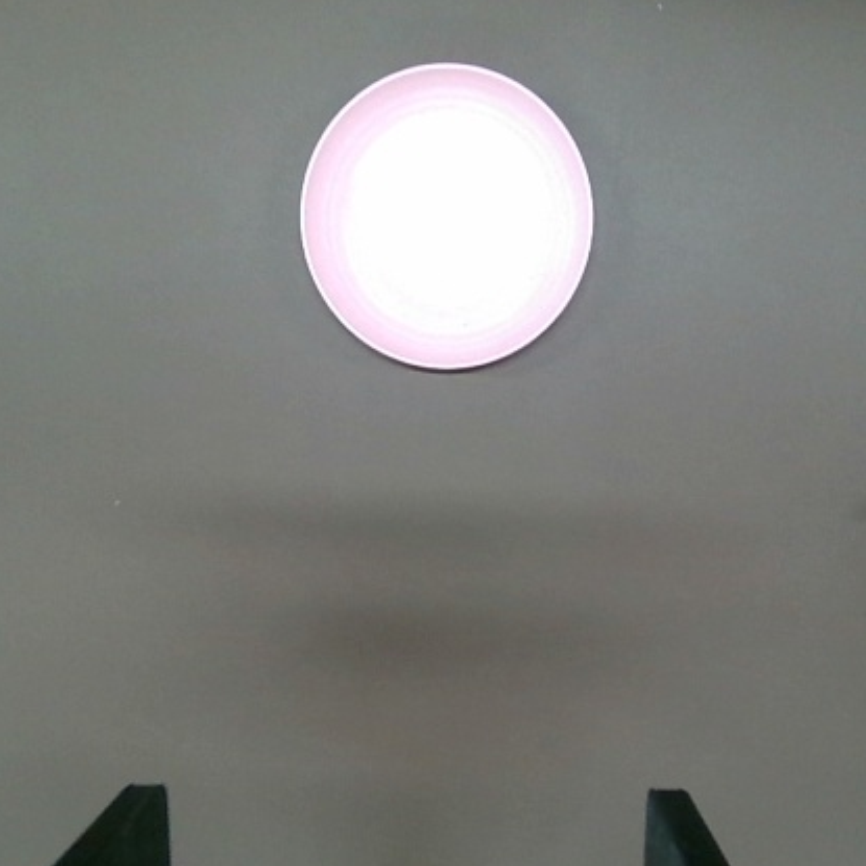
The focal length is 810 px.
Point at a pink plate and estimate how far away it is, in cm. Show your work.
Pixel: (449, 218)
Opposite edges: (378, 81), (514, 353)
Size in the image = √((514 − 378)² + (353 − 81)²) = 304 px
Physical size ≈ 20.0 cm
Distance from the camera = focal length × physical size ÷ size in the image = 810 × 20.0 ÷ 304 = 53.3 cm
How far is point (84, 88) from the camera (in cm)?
55.0
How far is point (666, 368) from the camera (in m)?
0.583
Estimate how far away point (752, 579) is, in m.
0.613
